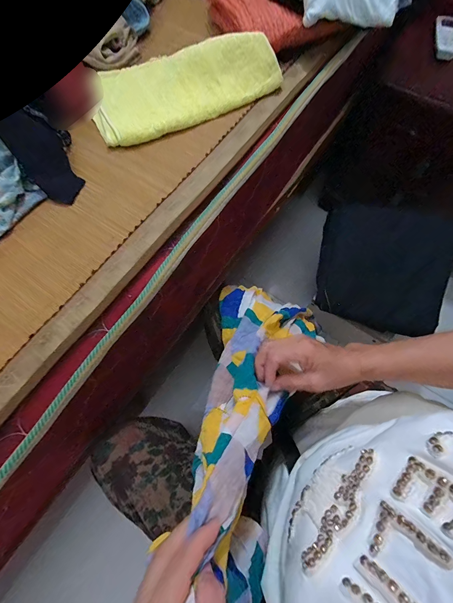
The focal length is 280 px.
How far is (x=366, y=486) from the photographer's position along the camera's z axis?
0.237m

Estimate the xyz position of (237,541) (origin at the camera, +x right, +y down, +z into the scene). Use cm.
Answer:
(1.3, 28.1, 32.4)

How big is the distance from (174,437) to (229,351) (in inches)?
7.47

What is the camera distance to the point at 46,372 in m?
0.356

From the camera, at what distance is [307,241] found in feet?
3.466

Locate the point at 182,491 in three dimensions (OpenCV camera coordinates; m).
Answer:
(-0.066, 0.284, 0.414)

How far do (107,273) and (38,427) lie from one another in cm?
21.1

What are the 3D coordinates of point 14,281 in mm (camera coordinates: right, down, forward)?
(-305, -29, 401)

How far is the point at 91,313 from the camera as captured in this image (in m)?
0.376

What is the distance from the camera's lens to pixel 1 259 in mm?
419

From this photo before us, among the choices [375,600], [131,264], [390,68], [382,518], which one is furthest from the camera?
[390,68]

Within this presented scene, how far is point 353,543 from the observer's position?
219 millimetres

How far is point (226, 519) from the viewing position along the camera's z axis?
0.799ft

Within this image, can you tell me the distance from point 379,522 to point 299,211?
95.4 cm

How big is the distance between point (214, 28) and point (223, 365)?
2.308ft

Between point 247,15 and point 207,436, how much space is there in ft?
2.382

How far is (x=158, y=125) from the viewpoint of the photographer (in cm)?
49.2

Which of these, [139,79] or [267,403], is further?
[139,79]

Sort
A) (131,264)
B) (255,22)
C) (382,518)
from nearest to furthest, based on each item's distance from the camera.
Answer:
(382,518), (131,264), (255,22)

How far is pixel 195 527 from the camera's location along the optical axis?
8.84 inches

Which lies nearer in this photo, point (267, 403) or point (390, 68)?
point (267, 403)

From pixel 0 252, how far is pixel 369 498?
0.556 metres
